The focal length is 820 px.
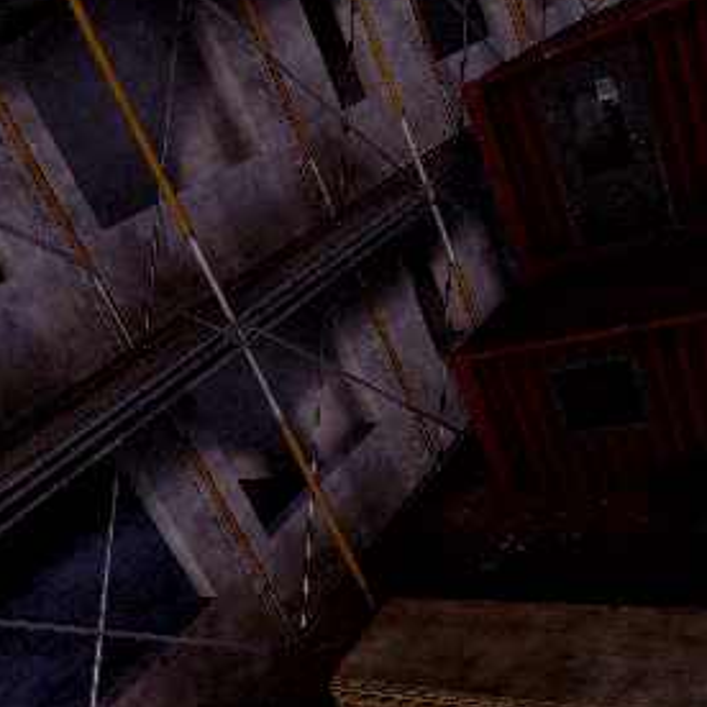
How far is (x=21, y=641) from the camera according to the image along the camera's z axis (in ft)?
41.0

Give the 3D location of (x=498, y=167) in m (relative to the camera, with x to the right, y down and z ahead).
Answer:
(1.93, -2.36, 11.46)

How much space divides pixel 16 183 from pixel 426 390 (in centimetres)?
692

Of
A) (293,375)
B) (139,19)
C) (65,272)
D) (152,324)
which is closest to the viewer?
(65,272)

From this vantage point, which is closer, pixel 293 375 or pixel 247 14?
pixel 247 14

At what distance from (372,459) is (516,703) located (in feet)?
19.0

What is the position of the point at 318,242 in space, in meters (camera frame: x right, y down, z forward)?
(-0.42, -1.26, 10.32)

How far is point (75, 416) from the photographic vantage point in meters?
6.99

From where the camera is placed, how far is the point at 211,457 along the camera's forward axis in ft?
31.0

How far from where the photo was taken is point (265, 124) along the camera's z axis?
36.6 feet

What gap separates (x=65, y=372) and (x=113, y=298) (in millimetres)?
1032

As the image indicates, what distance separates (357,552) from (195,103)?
646cm

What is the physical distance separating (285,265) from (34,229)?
9.07 feet

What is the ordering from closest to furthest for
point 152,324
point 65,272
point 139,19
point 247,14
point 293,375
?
1. point 65,272
2. point 152,324
3. point 247,14
4. point 139,19
5. point 293,375

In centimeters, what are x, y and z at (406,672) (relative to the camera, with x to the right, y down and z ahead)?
(48, 291, 705)

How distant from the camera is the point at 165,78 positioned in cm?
1187

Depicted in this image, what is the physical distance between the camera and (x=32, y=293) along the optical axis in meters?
8.10

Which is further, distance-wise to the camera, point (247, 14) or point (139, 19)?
point (139, 19)

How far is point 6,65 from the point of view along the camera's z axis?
8.39 meters

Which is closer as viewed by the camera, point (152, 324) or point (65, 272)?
point (65, 272)

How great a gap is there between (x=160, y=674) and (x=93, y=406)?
321cm

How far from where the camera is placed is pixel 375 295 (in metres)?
12.4

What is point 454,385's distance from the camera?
1379 centimetres
